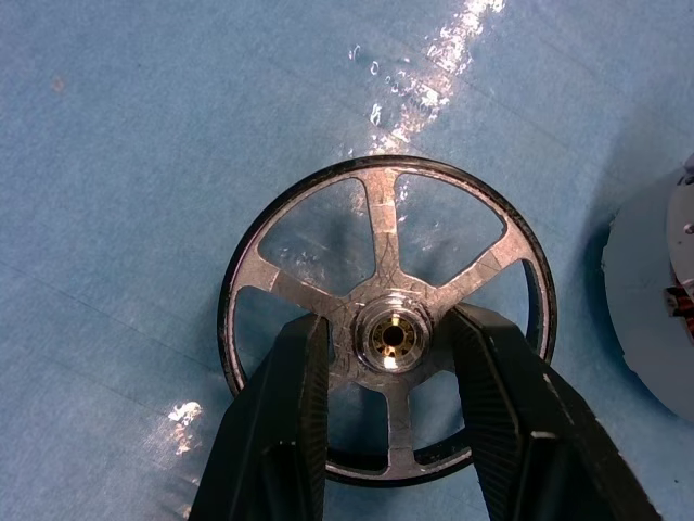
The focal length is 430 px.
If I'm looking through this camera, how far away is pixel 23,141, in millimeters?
Around 114 mm.
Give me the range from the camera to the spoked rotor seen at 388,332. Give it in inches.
Roughly 3.7 in.
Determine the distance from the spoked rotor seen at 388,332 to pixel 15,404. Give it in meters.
Close to 0.095 m.
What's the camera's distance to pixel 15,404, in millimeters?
Roughly 105 mm from the viewpoint.
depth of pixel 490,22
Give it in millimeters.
153 mm from the camera.
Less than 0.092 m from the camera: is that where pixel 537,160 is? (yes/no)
No.
